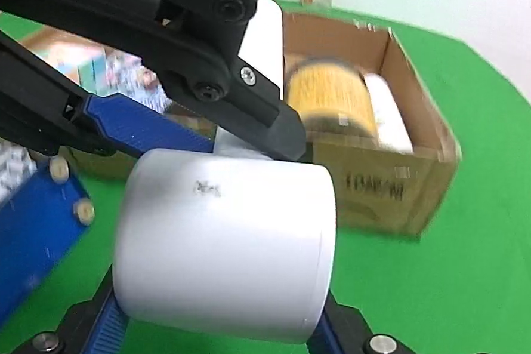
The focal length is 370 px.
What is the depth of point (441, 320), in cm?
18.7
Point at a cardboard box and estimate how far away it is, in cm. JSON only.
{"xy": [391, 192], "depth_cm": 22.1}
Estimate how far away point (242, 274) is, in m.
0.088
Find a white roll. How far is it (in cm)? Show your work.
Pixel: (222, 243)
Endpoints: (116, 233), (332, 256)
Apparent size = √((332 − 116)² + (256 − 233)²) = 217 px
Physical size ≈ 5.6 cm
Distance from the camera = focal length × physical size / apparent size = 370 × 5.6 / 217 = 9.5 cm
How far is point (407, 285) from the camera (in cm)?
21.1
